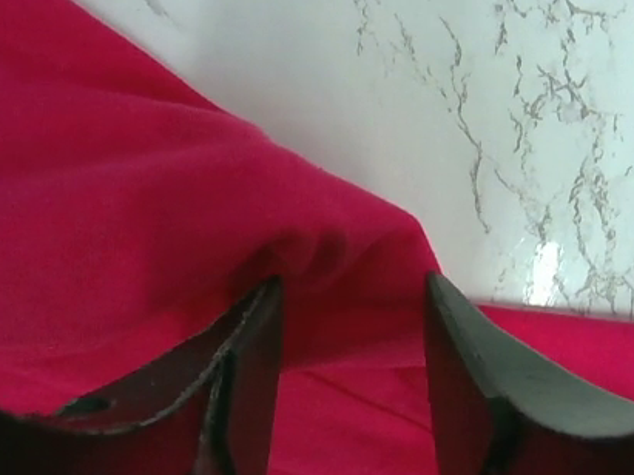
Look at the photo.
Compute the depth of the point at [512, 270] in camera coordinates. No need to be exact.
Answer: 20 centimetres
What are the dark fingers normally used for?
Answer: Gripping and holding things
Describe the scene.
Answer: A piece of plain red fabric lies rumpled and partly folded on a white surface with grey veins. Two dark gripper fingers reach in from the bottom of the view, over the cloth. A bright reflection shows on the surface at the right.
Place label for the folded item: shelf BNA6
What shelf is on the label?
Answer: BNA6
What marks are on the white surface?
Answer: Grey, marble-like veins
